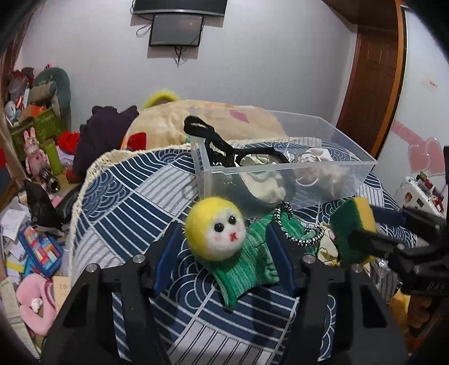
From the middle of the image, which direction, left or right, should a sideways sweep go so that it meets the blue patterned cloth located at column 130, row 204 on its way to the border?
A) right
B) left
B
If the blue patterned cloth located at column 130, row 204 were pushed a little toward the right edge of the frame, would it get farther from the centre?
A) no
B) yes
A
